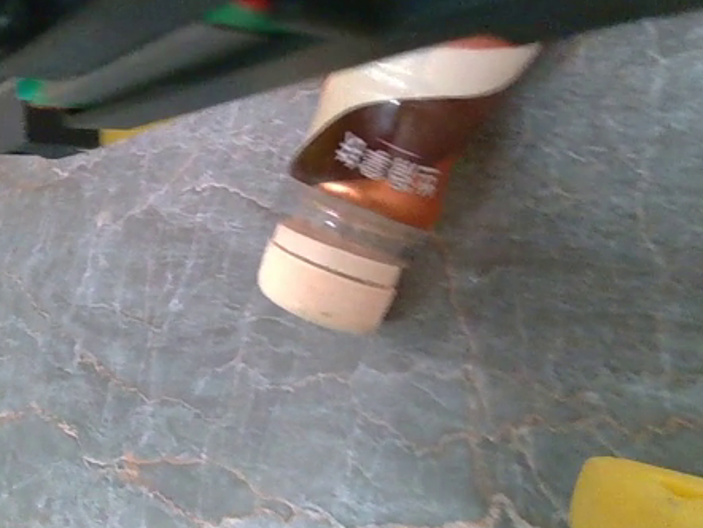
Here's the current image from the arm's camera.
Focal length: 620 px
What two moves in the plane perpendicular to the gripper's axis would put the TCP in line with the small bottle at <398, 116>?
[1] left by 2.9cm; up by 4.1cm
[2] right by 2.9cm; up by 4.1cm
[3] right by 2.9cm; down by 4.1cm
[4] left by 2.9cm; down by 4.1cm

[2]

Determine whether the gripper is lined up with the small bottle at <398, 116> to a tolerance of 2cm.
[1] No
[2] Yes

[1]

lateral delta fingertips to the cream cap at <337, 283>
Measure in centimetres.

right by 1.7cm

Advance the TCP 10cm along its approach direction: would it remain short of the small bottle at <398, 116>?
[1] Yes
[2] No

[2]

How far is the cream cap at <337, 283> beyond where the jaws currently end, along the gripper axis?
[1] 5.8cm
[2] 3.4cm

[1]

